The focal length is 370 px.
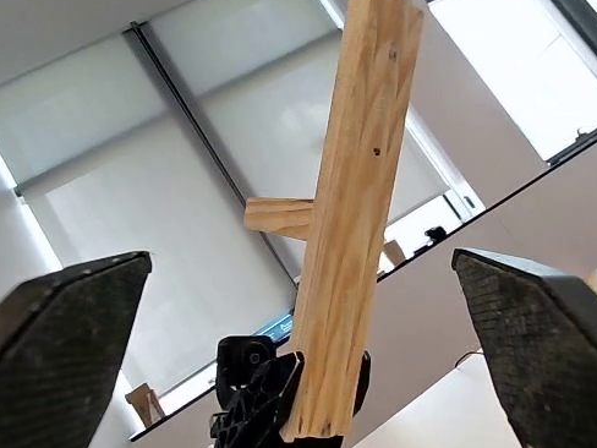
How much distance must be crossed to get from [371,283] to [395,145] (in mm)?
66

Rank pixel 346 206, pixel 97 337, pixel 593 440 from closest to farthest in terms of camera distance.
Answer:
pixel 593 440
pixel 97 337
pixel 346 206

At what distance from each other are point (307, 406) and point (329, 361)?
23mm

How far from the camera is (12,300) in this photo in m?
0.065

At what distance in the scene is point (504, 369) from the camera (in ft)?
0.250

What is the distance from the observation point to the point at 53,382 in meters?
0.062

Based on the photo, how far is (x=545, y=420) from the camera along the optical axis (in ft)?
0.209

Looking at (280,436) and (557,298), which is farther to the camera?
(280,436)

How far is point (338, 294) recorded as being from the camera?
16.9cm

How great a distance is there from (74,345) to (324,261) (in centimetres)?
11.3

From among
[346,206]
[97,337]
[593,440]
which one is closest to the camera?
[593,440]

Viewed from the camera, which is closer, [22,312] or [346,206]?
[22,312]

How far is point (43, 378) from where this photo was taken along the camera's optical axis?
0.061 m

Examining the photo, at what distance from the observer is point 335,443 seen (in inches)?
7.61

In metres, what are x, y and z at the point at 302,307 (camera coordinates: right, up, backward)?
(0.002, -0.039, -0.172)

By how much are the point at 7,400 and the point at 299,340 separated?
4.98 inches

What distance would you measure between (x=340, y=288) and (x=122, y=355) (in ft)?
0.339

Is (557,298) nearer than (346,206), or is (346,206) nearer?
(557,298)

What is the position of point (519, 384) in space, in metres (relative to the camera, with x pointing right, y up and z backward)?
(0.043, -0.031, -0.071)

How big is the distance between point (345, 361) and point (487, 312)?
0.334 ft

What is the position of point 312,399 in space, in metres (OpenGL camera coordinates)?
(0.006, -0.080, -0.165)

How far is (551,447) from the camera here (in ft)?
0.203

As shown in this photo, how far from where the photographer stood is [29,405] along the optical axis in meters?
0.058
